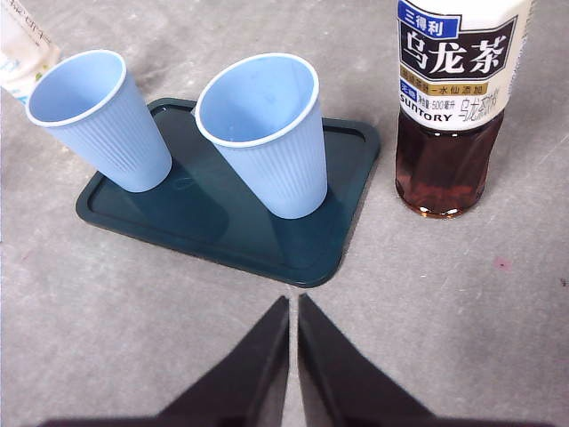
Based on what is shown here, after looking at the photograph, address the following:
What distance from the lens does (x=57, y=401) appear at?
302 mm

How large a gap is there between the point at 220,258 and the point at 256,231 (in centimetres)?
3.6

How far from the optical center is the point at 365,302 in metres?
0.286

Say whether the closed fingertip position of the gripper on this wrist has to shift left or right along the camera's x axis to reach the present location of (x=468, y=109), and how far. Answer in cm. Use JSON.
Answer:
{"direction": "right", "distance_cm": 9.1}

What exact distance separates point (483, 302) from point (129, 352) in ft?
0.853

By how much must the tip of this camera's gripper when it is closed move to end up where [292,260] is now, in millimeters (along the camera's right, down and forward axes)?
(-1, 8, 189)

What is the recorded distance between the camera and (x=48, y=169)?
0.445 meters

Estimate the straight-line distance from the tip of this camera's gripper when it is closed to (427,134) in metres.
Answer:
0.156

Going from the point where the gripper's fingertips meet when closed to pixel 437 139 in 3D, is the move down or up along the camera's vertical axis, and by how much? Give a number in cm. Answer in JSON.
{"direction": "up", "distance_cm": 7.2}

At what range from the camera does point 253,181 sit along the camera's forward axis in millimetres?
282

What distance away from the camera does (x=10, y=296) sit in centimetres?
36.4

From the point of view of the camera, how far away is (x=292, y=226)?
32.8 cm

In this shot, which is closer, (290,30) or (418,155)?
(418,155)

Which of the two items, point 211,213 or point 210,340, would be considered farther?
point 211,213

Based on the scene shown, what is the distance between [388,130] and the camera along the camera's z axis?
36.1cm

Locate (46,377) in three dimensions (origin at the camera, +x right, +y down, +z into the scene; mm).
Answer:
(-192, 129, 314)

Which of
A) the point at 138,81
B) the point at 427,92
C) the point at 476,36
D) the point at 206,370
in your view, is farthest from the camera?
the point at 138,81

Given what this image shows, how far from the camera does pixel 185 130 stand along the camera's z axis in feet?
1.380

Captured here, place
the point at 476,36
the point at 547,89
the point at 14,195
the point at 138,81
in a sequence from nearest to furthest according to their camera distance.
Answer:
1. the point at 476,36
2. the point at 547,89
3. the point at 14,195
4. the point at 138,81

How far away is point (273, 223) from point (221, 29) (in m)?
0.301

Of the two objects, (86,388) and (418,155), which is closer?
(418,155)

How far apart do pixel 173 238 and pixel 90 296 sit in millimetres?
86

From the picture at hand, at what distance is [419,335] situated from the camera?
267mm

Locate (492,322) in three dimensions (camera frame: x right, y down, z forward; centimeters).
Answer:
(13.0, 7.1, 26.1)

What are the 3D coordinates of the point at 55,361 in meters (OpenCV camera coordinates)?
(-0.188, 0.119, 0.320)

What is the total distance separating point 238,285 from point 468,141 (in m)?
0.194

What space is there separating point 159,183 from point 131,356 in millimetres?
160
